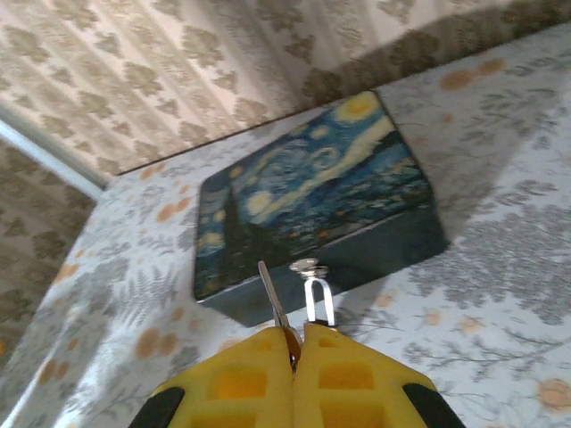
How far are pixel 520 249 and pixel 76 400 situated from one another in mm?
565

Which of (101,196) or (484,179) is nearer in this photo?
(484,179)

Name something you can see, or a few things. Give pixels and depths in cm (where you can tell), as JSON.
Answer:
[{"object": "key", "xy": [273, 299]}, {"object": "painted box", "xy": [308, 201], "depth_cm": 33.4}]

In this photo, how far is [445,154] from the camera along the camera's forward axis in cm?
38.9

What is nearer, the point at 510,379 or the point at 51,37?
the point at 510,379

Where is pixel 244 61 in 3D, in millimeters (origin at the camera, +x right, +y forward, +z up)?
(-69, 540, 236)

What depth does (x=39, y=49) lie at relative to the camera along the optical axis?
58.7cm

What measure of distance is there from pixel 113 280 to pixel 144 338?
0.166 metres

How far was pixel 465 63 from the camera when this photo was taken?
1.483 ft

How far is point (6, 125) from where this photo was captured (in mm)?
717

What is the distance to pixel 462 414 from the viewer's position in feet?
0.831

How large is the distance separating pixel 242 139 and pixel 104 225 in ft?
1.147

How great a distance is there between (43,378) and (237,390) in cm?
63.0

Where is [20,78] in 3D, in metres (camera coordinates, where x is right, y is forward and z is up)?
(-0.503, 0.649, 0.254)

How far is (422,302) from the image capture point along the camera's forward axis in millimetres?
313

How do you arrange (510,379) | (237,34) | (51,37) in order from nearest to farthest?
(510,379), (237,34), (51,37)

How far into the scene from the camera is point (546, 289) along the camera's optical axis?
0.270 meters

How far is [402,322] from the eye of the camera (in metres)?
0.312
